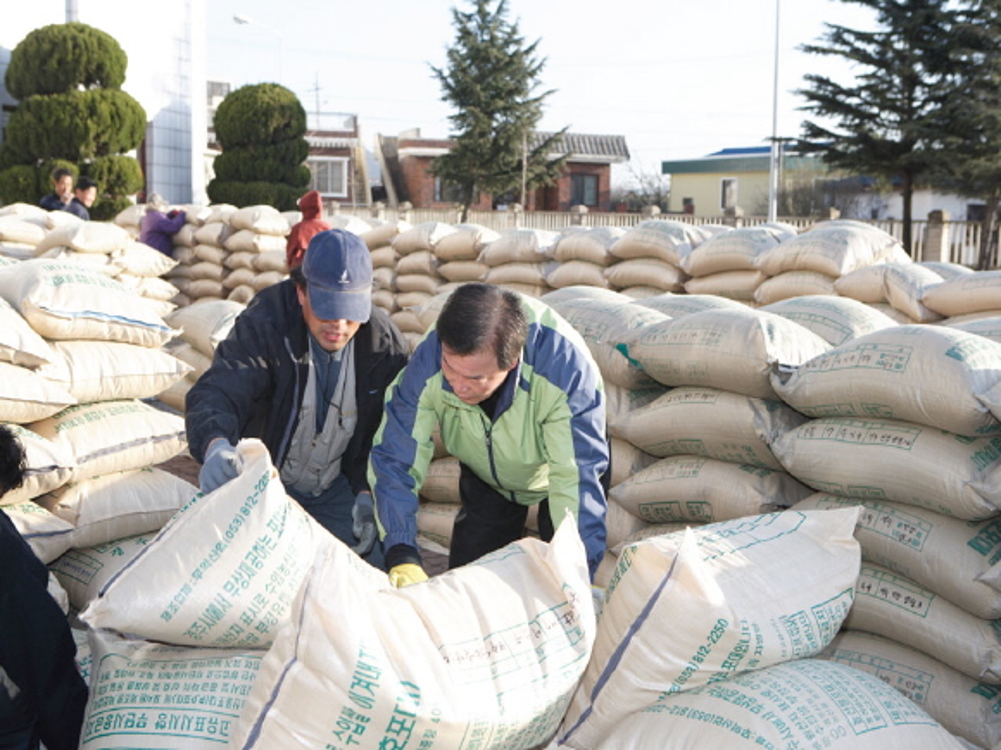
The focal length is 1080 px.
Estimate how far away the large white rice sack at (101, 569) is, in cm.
308.4
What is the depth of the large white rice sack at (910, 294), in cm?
493.0
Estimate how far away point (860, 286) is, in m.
5.305
